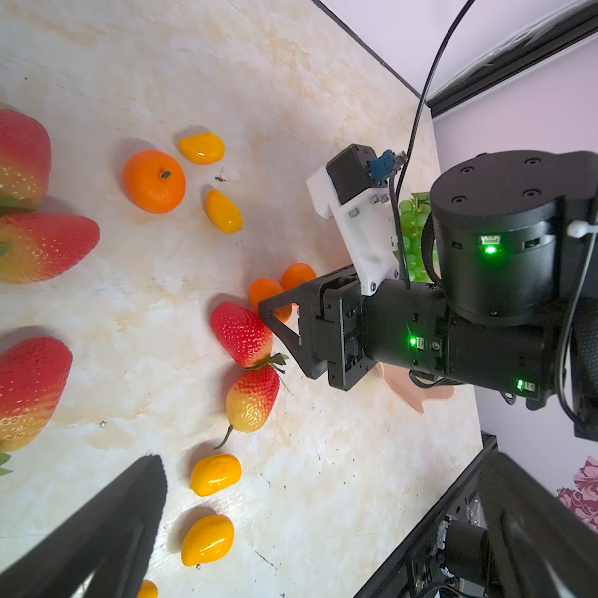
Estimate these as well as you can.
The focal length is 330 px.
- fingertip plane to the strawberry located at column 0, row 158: 12.1cm
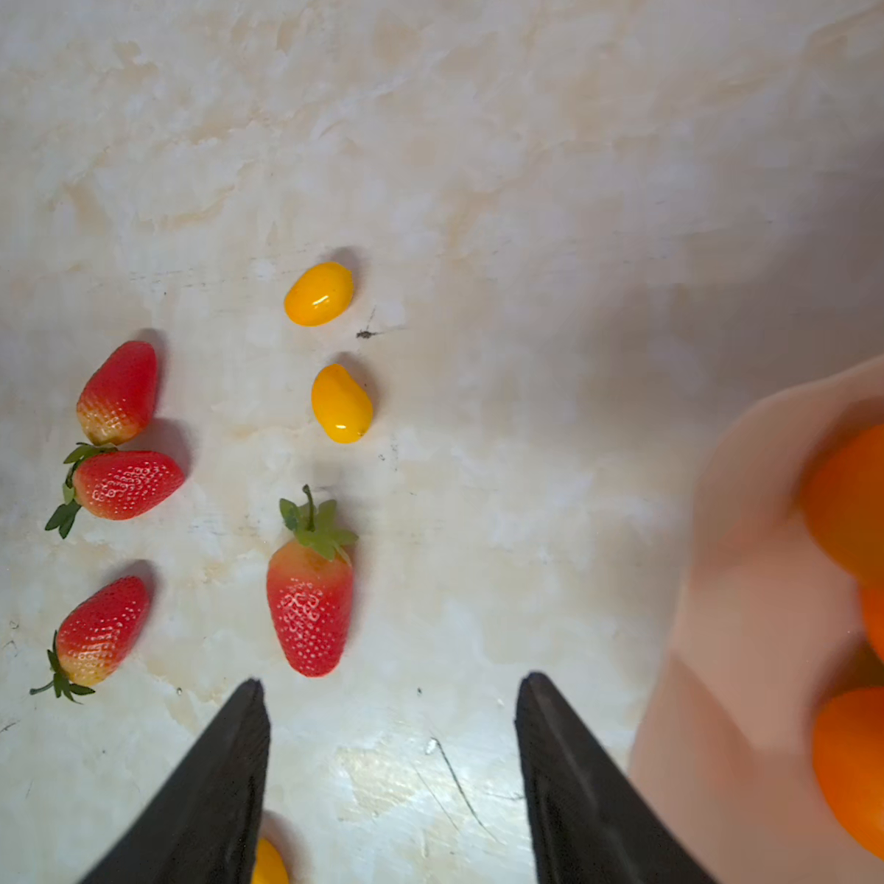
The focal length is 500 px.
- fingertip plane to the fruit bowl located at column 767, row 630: 5.3cm
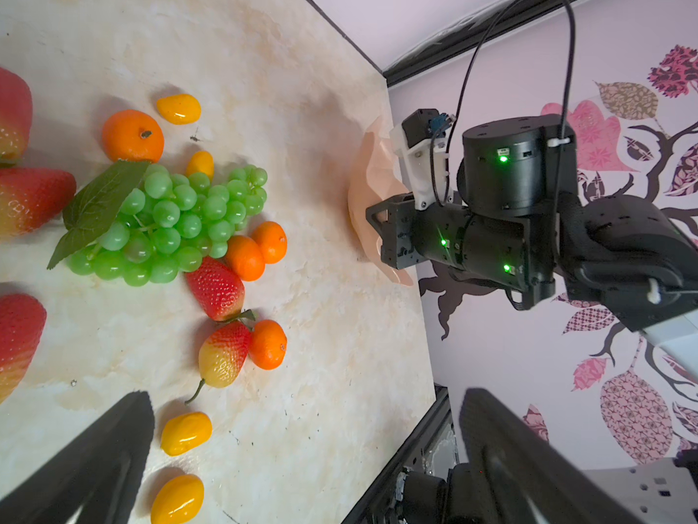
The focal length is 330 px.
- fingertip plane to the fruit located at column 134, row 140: 17.7cm
